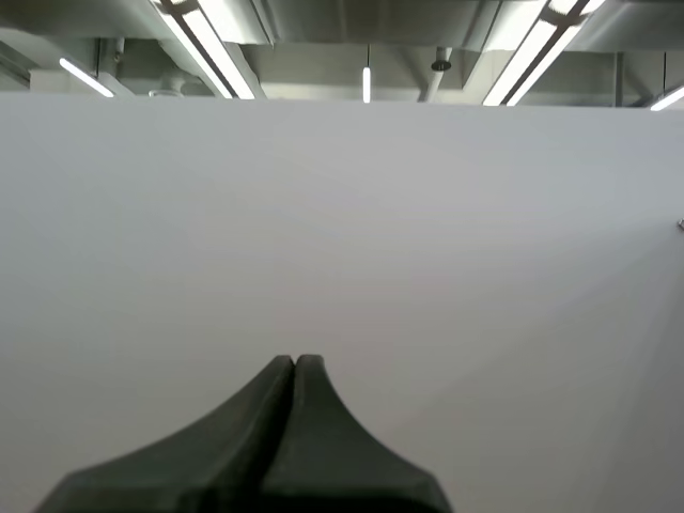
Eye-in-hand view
The distance between the lens and pixel <632, 45> is 247cm.
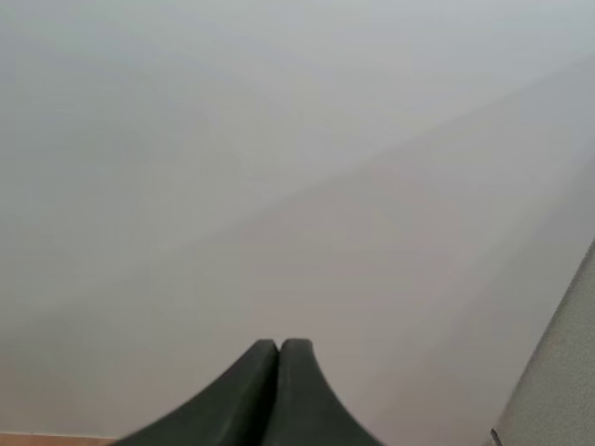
The distance between the lens and pixel <505, 434> is 65cm.
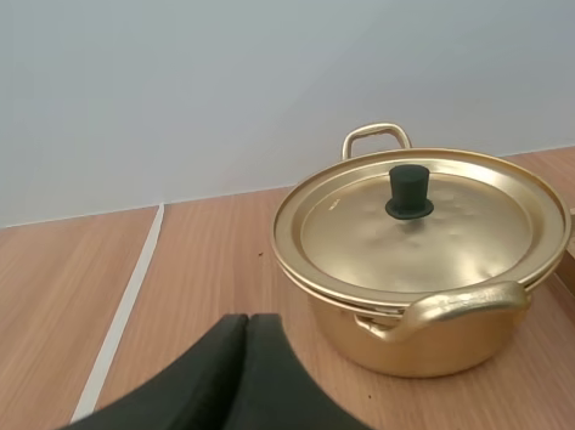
The distance between the lens and pixel <97, 244> is 46cm.
